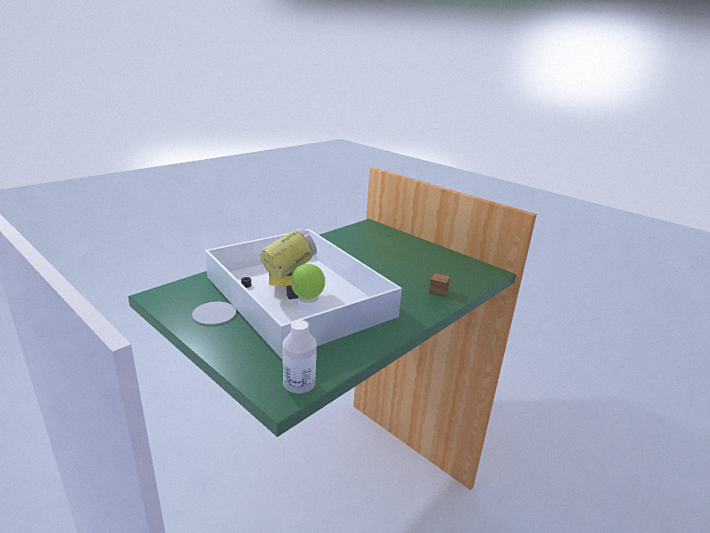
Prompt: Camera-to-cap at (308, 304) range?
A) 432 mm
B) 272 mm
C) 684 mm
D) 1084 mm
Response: D

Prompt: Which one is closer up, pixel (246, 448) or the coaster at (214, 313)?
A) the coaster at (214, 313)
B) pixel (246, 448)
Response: A

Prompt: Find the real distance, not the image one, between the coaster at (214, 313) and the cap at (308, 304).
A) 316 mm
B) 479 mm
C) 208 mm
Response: C

